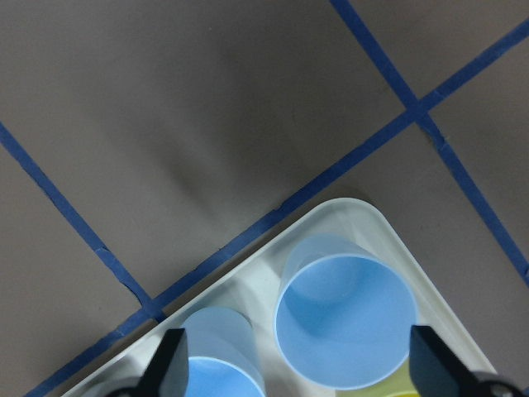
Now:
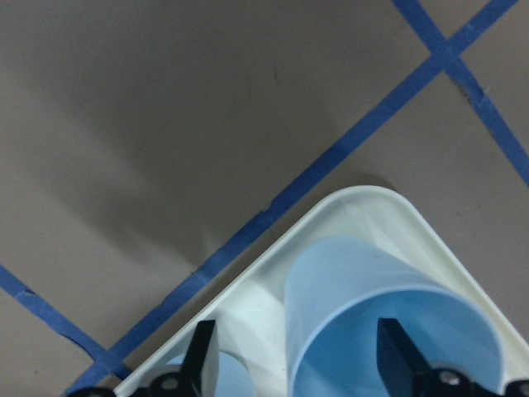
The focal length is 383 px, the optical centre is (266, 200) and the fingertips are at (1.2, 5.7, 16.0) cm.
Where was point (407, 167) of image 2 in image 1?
[384, 189]
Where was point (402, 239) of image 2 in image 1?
[376, 241]
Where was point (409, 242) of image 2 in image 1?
[381, 244]
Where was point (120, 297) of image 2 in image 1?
[167, 261]
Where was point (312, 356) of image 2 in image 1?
[294, 309]
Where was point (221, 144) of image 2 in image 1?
[250, 159]
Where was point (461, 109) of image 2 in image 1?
[427, 150]
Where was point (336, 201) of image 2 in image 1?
[328, 207]
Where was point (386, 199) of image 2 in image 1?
[365, 210]
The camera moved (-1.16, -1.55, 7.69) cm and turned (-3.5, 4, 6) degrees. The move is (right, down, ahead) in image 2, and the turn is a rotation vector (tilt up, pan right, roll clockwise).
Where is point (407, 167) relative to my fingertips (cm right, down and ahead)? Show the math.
Same point in image 1: (384, 189)
Lens distortion: small
Corrected for the turn = (384, 189) rotated by (3.5, -4, -6) degrees = (353, 155)
Parallax in x = 353 - 407 = -54 px
Pixels from centre = 353 - 266 = 87 px
Depth = (focal length · move right - pixels from centre · move ahead) / parallax = (383 · (-1.16) - 87 · 7.69) / (-54) = (-444.28 - 669.03) / (-54) = -1113.31 / (-54) = 20.6 cm
Right of the camera = (x - centre x) · depth / focal length = (407 - 266) · 20.6 / 383 = 7.6 cm
Down from the camera = (y - centre y) · depth / focal length = (167 - 200) · 20.6 / 383 = -1.8 cm
Offset = (right, down, depth) - fingertips = (7.6, -1.8, 20.6) - (1.2, 5.7, 16.0) = (6.4, -7.5, 4.6) cm
Would the fingertips close on that exact spot? no
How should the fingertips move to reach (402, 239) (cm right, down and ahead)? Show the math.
Same point in image 1: (376, 241)
Lens distortion: small
Corrected for the turn = (376, 241) rotated by (3.5, -4, -6) degrees = (350, 207)
Parallax in x = 350 - 402 = -52 px
Pixels from centre = 350 - 266 = 84 px
Depth = (focal length · move right - pixels from centre · move ahead) / parallax = (383 · (-1.16) - 84 · 7.69) / (-52) = (-444.28 - 645.96) / (-52) = -1090.24 / (-52) = 21.0 cm
Right of the camera = (x - centre x) · depth / focal length = (402 - 266) · 21.0 / 383 = 7.5 cm
Down from the camera = (y - centre y) · depth / focal length = (239 - 200) · 21.0 / 383 = 2.1 cm
Offset = (right, down, depth) - fingertips = (7.5, 2.1, 21.0) - (1.2, 5.7, 16.0) = (6.3, -3.6, 5.0) cm
Would the fingertips close on that exact spot? no
